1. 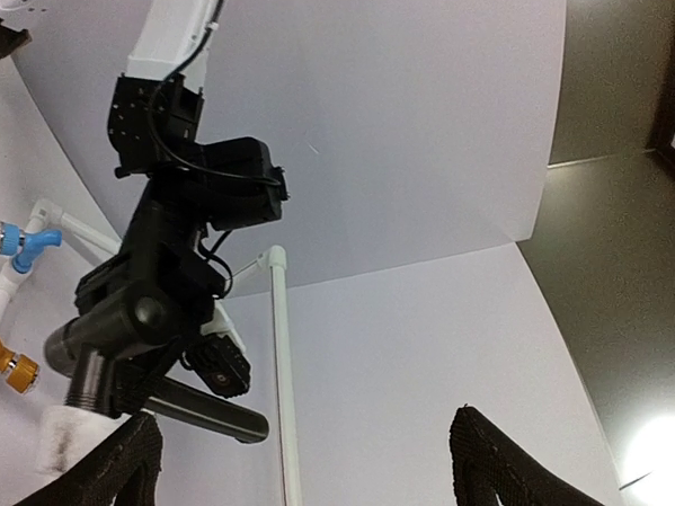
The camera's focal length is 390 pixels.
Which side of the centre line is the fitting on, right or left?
Left.
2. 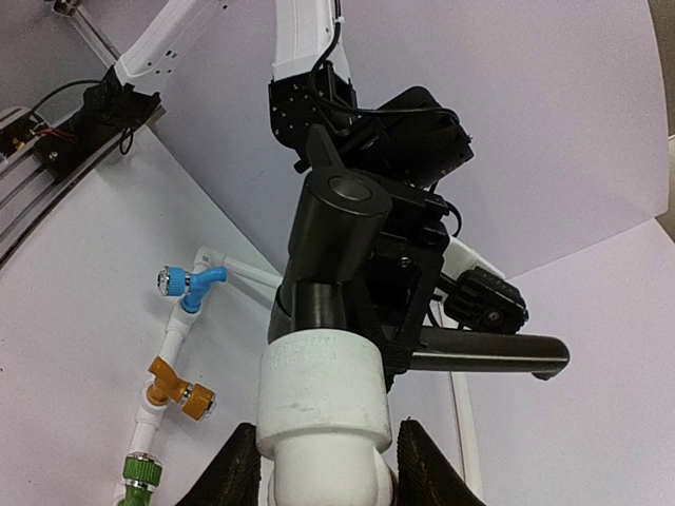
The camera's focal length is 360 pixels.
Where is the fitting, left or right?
Left.
